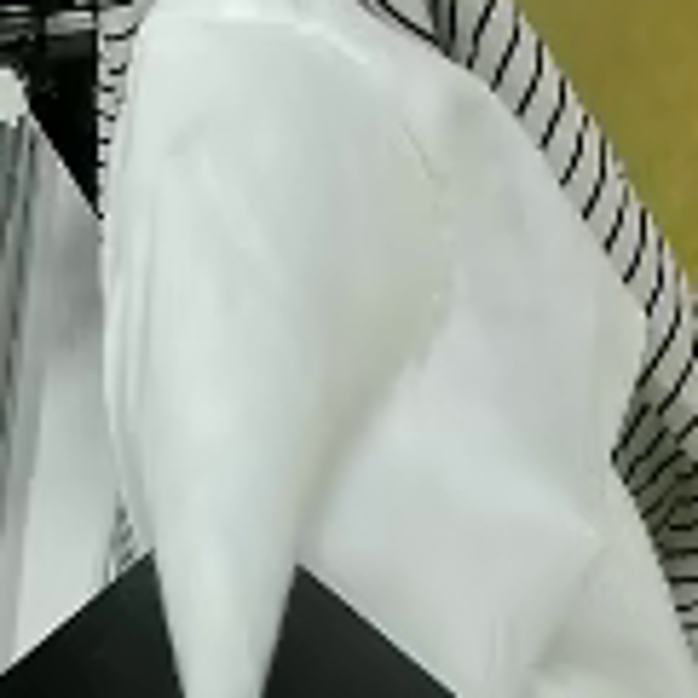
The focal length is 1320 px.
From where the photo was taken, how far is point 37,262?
0.688 m

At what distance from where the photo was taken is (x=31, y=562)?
0.528 m

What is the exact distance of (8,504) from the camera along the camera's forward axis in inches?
22.11

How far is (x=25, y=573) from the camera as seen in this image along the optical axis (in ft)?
1.722
